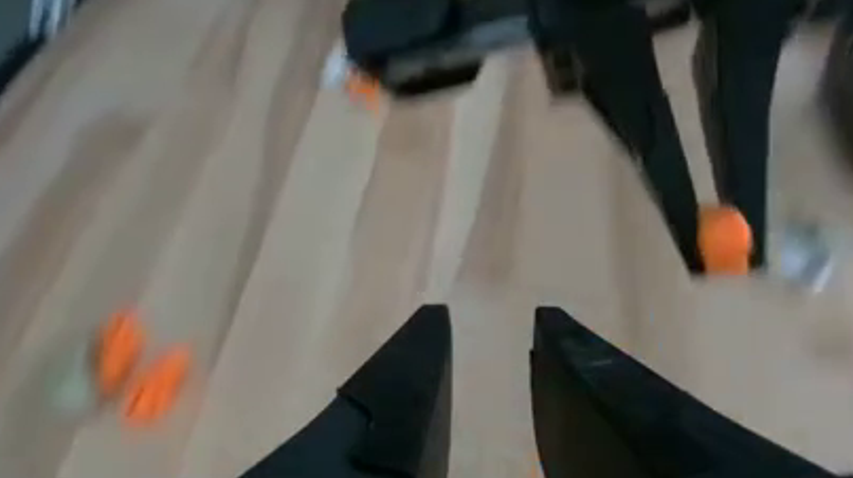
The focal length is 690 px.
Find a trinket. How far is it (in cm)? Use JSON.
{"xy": [722, 237], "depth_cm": 18.1}
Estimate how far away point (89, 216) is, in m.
0.357
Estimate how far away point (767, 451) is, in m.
0.064
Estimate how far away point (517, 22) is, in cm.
19.8
